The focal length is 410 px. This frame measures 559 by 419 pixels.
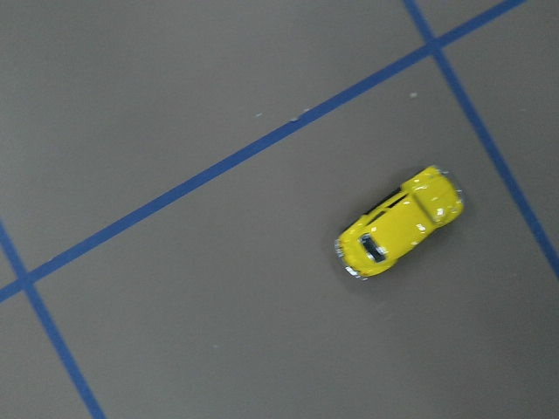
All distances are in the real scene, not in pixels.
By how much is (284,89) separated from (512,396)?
331 mm

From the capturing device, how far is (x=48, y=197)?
0.344m

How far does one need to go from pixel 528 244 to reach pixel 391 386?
0.171 meters

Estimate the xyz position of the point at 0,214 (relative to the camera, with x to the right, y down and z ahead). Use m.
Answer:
(-0.237, 0.003, 0.343)

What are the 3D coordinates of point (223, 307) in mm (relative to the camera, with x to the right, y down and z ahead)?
(-48, 82, 346)

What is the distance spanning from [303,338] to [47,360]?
0.218 metres

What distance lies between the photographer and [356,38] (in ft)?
1.160

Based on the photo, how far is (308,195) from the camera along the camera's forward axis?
0.349 meters

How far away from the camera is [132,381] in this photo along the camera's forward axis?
1.126ft

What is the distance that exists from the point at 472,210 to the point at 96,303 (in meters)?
0.332

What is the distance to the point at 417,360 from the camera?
0.348m

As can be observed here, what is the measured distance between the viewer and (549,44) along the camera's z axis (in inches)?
14.02

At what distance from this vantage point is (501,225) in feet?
1.156

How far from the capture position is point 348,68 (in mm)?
353

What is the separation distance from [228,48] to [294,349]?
0.869 feet

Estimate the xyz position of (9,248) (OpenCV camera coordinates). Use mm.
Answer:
(-229, 32, 343)

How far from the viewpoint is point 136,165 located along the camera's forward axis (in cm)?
34.6

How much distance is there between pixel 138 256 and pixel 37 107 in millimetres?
154
